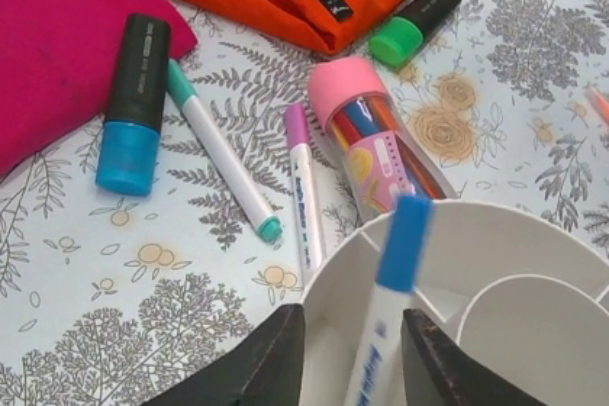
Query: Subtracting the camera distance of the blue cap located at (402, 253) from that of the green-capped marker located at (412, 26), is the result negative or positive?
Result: Positive.
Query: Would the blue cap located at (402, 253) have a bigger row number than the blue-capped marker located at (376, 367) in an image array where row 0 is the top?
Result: No.
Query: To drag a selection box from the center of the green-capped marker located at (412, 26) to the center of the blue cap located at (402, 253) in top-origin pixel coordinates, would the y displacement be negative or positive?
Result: Positive.
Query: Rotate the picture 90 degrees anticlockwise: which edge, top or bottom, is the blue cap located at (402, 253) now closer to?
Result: Top.
